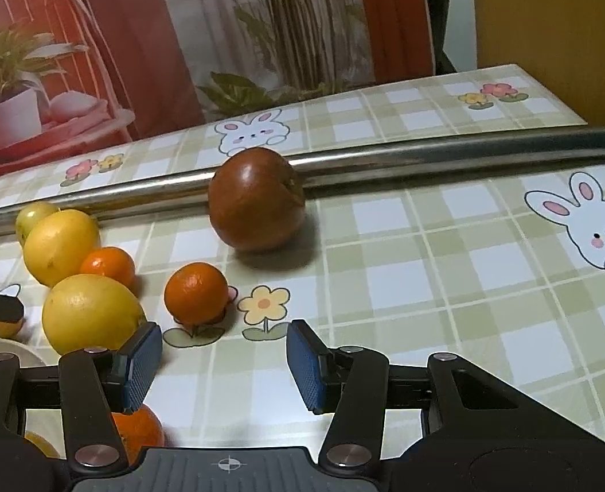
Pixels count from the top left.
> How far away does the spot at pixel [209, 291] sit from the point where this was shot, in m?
0.230
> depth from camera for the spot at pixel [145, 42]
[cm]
55.7
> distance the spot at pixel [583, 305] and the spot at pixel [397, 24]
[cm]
52.1
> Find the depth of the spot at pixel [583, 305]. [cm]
20.3
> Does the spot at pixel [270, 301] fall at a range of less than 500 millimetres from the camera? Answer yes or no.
Yes.
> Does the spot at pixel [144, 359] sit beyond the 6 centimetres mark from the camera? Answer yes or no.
Yes.
